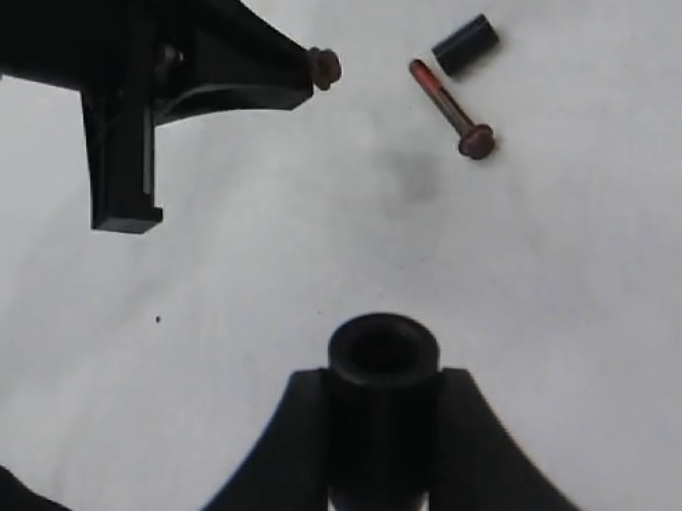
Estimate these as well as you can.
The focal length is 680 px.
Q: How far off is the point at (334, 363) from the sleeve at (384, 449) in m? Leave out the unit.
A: 0.015
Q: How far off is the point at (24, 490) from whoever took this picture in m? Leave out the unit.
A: 0.450
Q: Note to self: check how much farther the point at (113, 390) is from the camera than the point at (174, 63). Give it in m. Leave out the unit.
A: 0.193
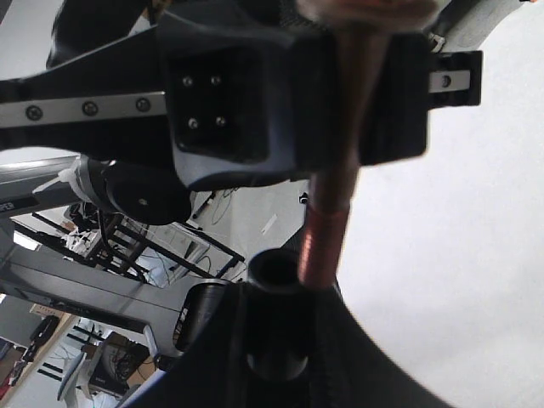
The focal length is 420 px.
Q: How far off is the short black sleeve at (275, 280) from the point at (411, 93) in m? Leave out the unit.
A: 0.056
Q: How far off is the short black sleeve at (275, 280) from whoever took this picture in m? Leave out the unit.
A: 0.107
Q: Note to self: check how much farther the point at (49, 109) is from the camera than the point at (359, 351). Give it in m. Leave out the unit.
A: 0.043
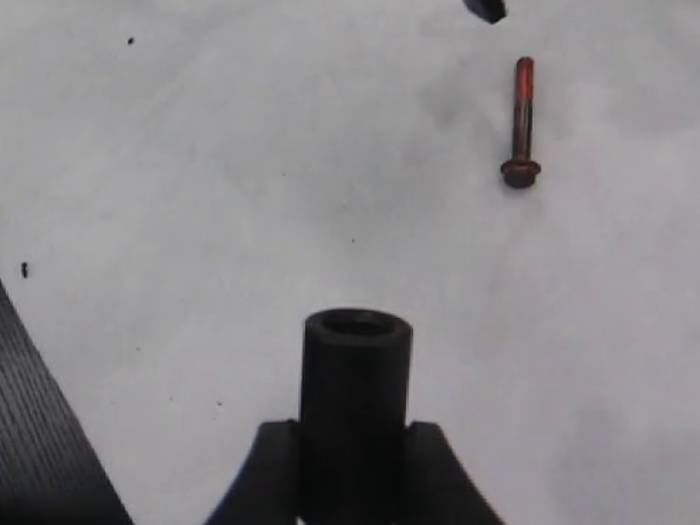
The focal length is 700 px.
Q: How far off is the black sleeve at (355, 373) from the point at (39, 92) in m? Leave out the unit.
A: 0.335
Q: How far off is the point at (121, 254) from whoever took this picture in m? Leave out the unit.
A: 0.358
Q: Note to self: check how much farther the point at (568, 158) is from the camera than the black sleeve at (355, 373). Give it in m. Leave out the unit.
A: 0.271
